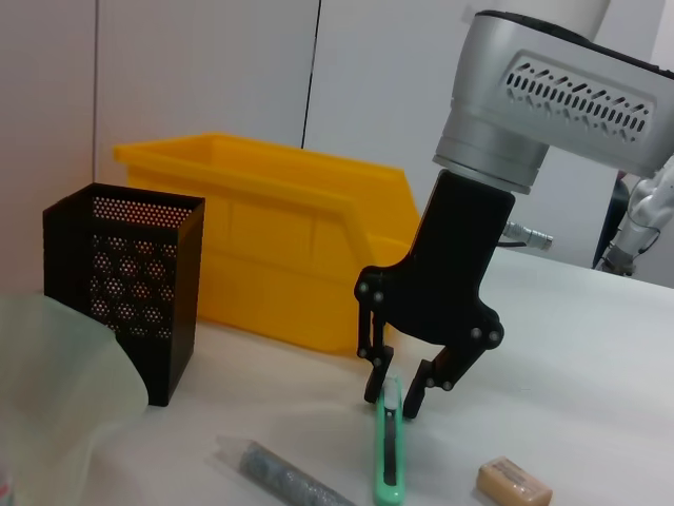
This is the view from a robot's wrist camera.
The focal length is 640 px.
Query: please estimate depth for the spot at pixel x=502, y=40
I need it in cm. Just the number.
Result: 27.5
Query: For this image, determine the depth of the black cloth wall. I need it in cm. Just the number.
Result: Not visible
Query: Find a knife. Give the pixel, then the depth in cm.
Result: x=388, y=448, 35.6 centimetres
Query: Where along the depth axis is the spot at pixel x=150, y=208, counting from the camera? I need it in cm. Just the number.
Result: 41.1
